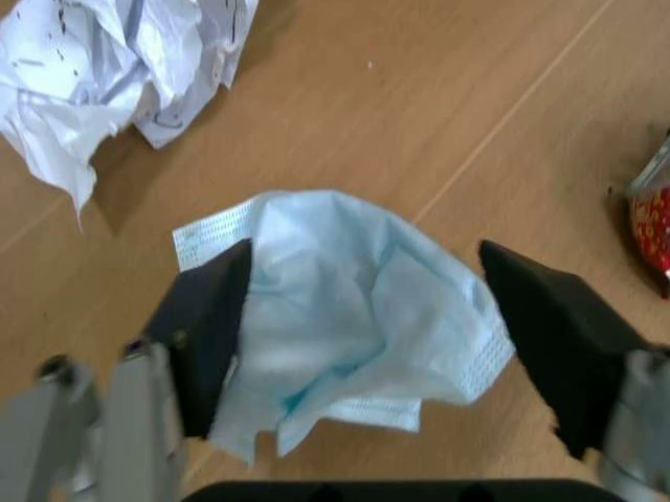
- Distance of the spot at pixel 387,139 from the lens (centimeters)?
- Roughly 18.7 centimeters.
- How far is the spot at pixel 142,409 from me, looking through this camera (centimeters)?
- Depth: 6.5 centimeters.
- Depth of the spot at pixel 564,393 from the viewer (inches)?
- Somewhere near 3.5 inches.
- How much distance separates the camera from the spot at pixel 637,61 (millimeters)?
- About 192 millimeters.
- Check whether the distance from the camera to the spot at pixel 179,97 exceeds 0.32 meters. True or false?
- false
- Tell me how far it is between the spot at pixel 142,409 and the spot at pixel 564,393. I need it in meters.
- Approximately 0.101 meters.
